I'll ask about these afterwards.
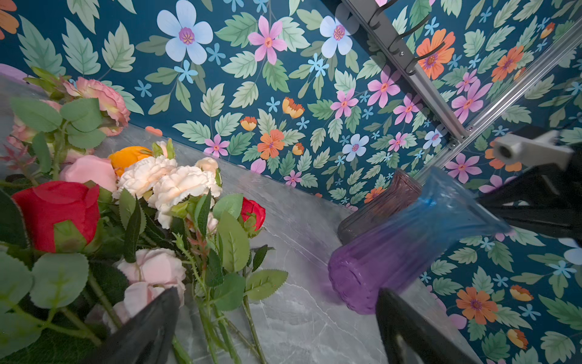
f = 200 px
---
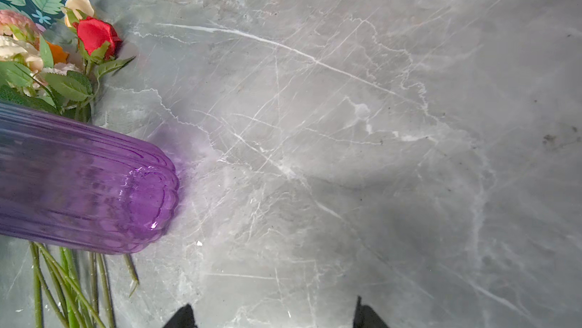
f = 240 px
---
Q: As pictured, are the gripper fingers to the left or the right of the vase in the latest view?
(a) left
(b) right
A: (b)
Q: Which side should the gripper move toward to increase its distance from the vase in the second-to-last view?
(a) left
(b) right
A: (a)
